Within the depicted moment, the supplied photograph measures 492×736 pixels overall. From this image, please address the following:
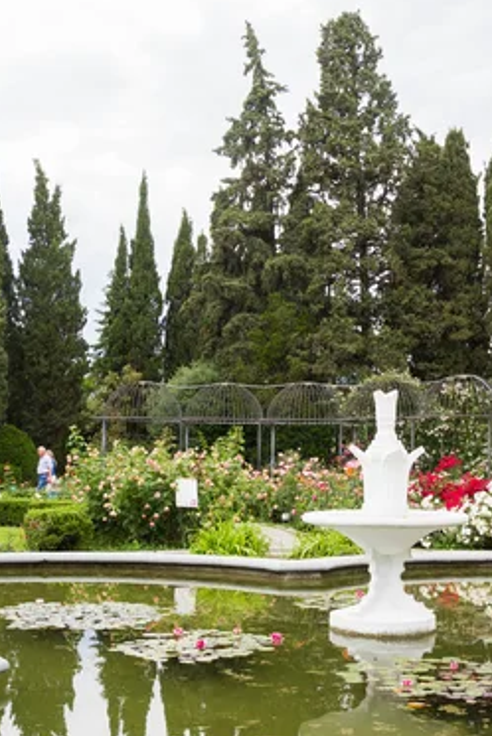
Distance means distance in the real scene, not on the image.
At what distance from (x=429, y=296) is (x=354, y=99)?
572 cm

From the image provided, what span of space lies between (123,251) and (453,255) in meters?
12.4

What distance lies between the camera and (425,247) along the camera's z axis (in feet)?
89.2

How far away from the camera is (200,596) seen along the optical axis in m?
7.96

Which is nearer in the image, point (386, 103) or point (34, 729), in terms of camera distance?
point (34, 729)

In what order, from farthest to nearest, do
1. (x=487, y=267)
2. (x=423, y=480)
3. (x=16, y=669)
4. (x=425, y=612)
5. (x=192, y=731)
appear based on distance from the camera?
(x=487, y=267), (x=423, y=480), (x=425, y=612), (x=16, y=669), (x=192, y=731)

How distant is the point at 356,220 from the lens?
84.2 ft

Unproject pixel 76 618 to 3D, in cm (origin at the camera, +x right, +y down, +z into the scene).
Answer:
(-120, 177, 675)

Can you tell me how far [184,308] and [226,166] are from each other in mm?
4190

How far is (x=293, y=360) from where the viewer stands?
24615 millimetres

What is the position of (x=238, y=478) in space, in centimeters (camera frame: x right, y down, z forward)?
(-10, 134, 1167)

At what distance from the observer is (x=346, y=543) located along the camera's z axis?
1025 cm

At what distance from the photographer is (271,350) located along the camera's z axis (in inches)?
989

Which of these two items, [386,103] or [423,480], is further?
[386,103]

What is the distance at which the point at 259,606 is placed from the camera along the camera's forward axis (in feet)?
24.4

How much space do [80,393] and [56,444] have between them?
1759 mm

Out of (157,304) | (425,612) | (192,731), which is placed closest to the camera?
(192,731)

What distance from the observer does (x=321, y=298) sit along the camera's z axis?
84.4 feet

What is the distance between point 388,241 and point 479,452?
11.6 metres

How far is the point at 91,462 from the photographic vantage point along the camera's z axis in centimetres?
1180

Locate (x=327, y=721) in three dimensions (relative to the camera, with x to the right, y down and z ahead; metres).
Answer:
(0.36, 1.58, 4.20)

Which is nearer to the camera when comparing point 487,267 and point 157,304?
point 487,267

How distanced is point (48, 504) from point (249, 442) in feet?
33.3
